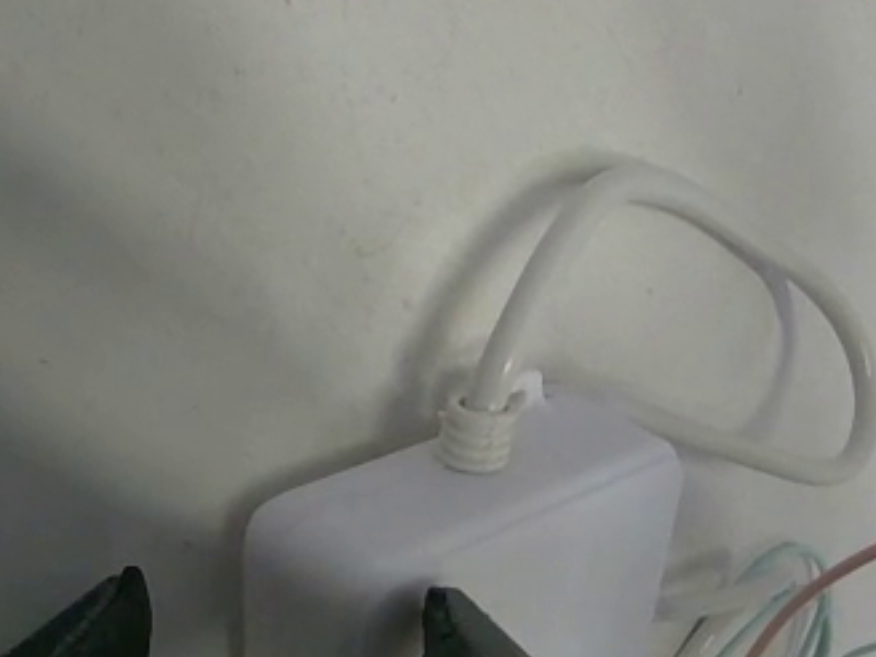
| fingertips → the power strip near (556,540) | 5 centimetres |
